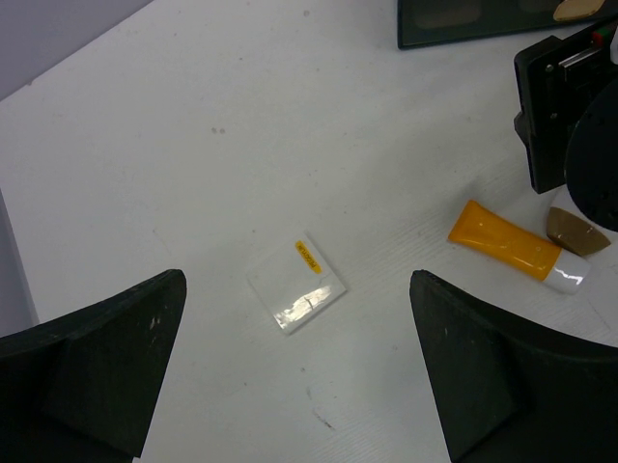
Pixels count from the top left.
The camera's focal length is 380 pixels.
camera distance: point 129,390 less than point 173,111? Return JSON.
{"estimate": true}
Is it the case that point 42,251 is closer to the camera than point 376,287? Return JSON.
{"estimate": false}
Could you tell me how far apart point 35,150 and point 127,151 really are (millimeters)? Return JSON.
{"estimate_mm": 146}
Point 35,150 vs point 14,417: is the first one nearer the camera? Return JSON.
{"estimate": false}
